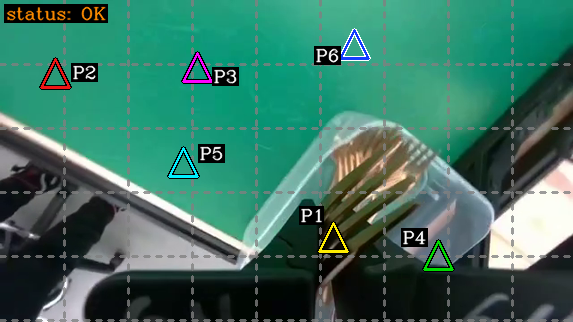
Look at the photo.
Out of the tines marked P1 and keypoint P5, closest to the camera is the tines marked P1.
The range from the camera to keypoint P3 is 24.0 centimetres.
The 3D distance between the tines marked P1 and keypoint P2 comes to 26.7 centimetres.
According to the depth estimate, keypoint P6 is 24.3 centimetres from the camera.
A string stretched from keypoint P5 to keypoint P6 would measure 18.6 centimetres.
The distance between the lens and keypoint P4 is 24.9 centimetres.
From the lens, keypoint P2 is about 23.2 centimetres away.
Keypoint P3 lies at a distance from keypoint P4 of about 25.9 centimetres.
